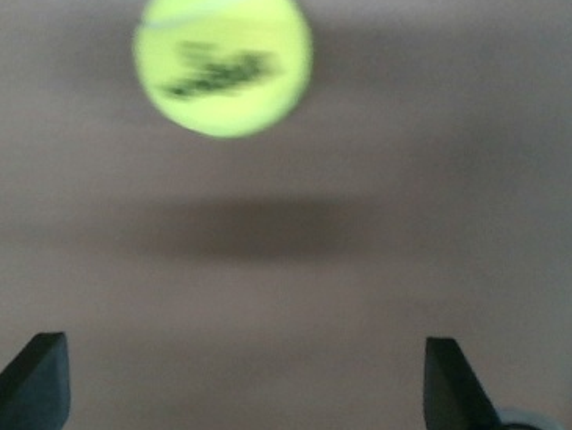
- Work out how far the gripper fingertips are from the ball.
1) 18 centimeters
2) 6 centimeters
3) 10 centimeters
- 3
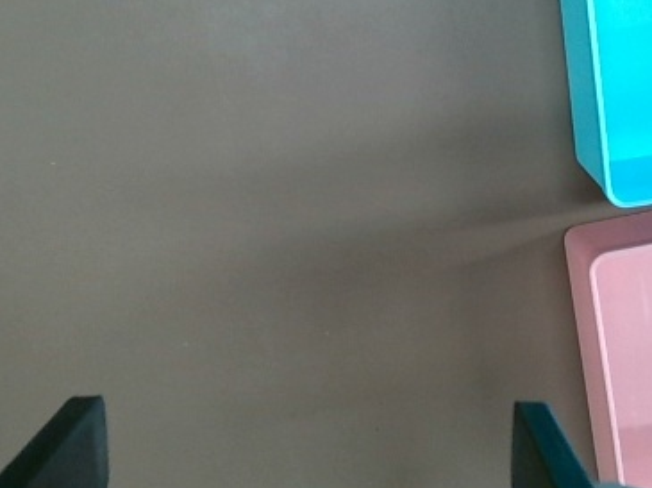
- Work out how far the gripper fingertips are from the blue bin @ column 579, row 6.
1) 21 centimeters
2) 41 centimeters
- 2
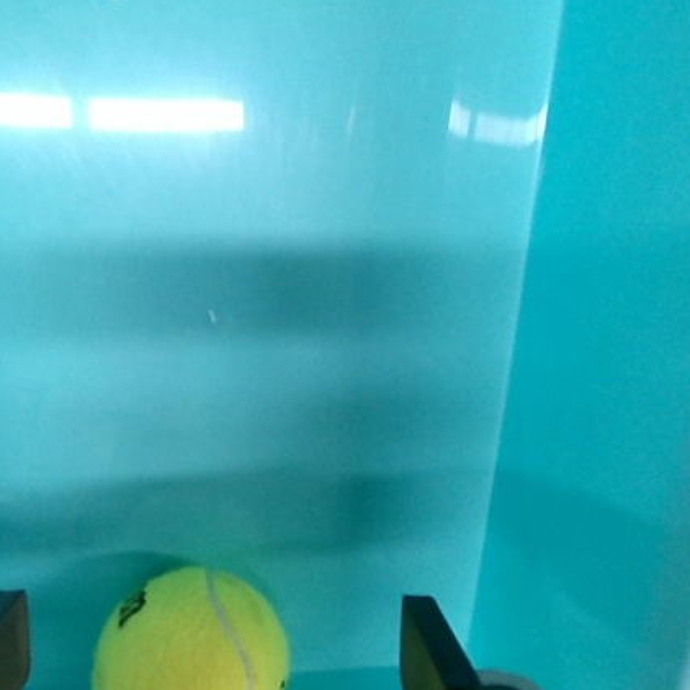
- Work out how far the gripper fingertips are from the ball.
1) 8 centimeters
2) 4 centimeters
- 2
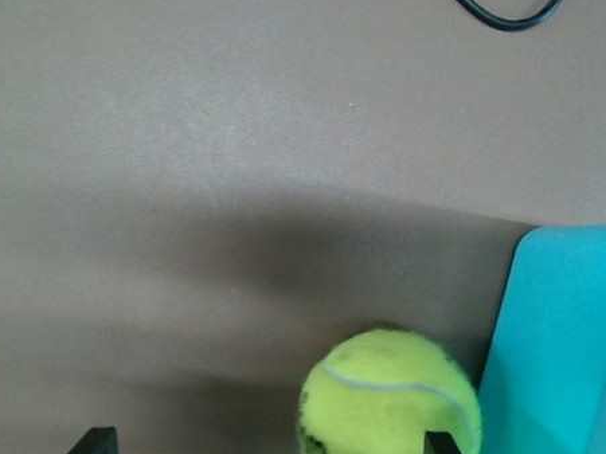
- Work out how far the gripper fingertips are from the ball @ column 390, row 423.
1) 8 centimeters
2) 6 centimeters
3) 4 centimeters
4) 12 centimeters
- 3
